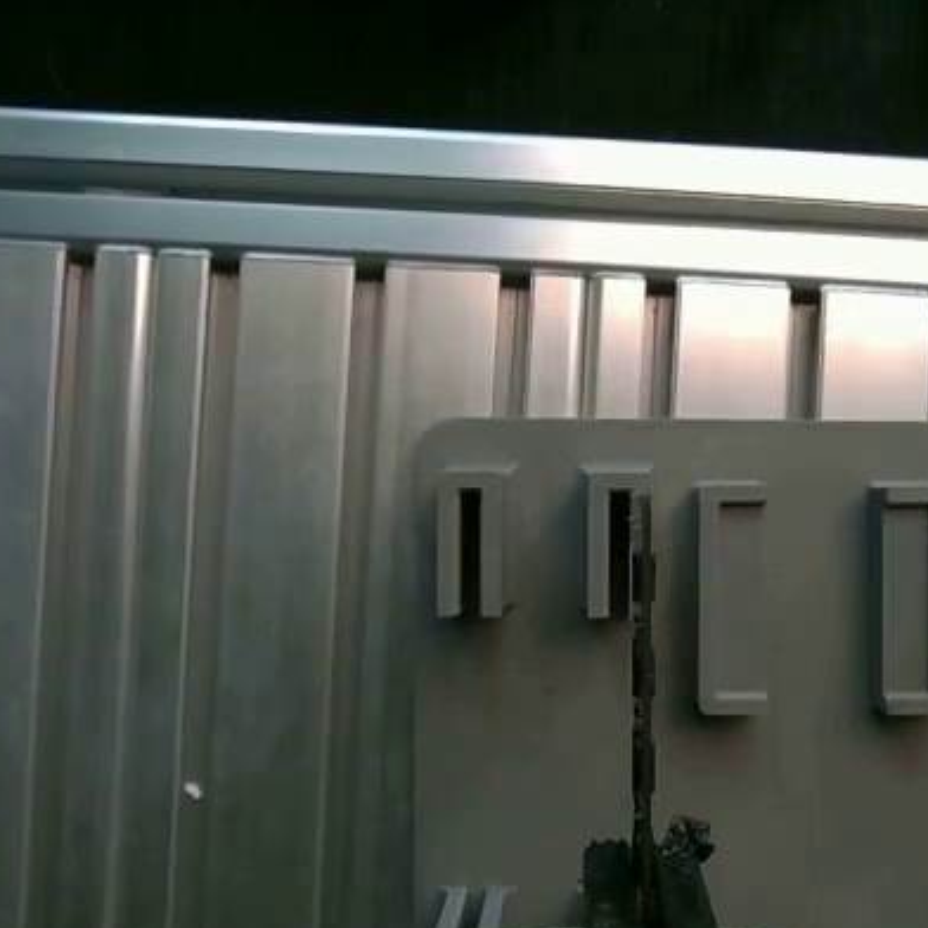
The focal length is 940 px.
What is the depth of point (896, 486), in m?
0.240
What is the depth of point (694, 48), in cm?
106.6
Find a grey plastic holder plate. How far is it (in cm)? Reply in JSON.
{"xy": [865, 822], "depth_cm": 24.7}
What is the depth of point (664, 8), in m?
1.066
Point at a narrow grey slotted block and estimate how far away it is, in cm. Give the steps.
Pixel: (912, 529)
Edges: (910, 483), (913, 715)
Size in the image = √((913 - 910)² + (715 - 483)²) = 232 px
Real size ≈ 5.9 cm
Distance from the camera = focal length · real size / size in the image = 940 · 5.9 / 232 = 23.9 cm
